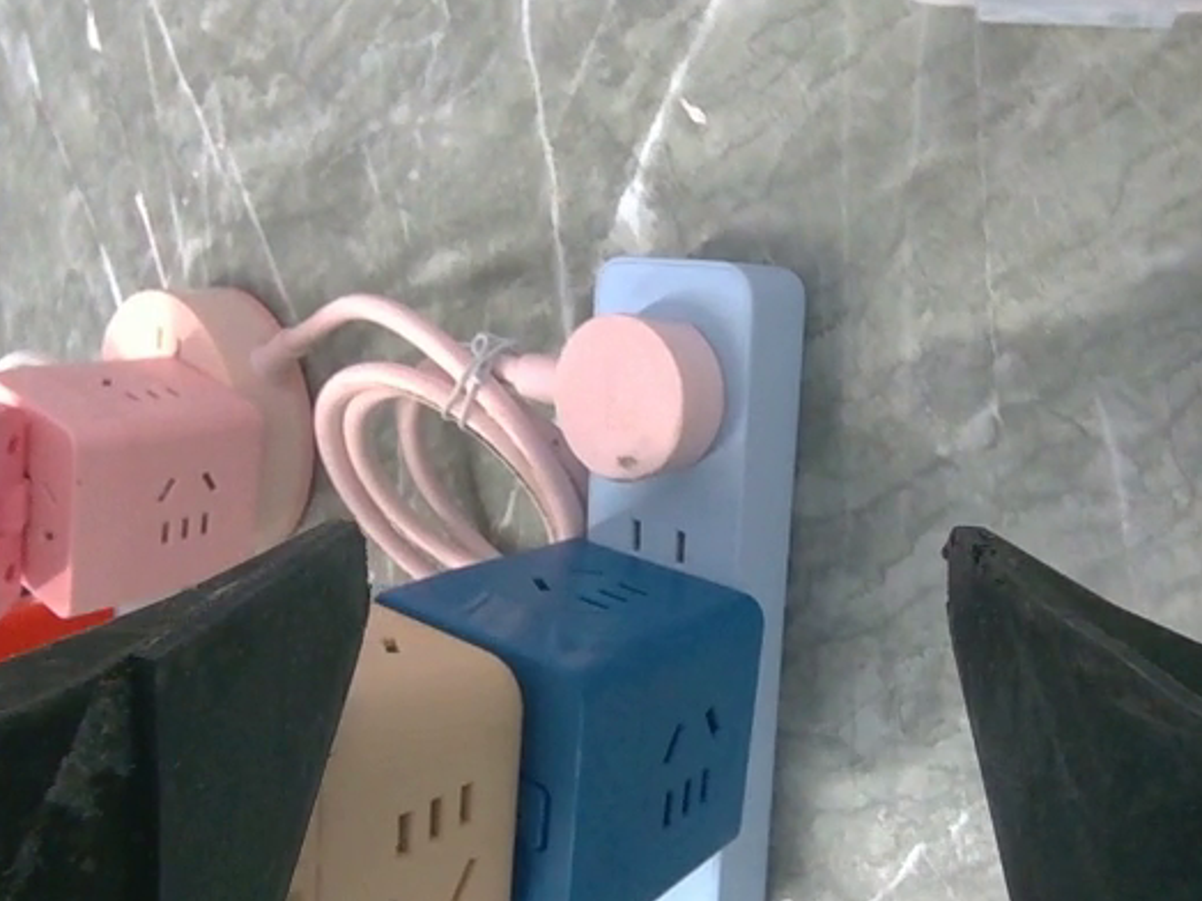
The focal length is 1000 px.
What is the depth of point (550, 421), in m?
0.250
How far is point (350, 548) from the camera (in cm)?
14.2
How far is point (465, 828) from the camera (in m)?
0.168
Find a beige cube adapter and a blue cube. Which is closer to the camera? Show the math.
Beige cube adapter: at (398, 895), depth ~ 15.8 cm
Blue cube: at (621, 635), depth ~ 19.1 cm
Depths: 15.8 < 19.1
Closer: beige cube adapter
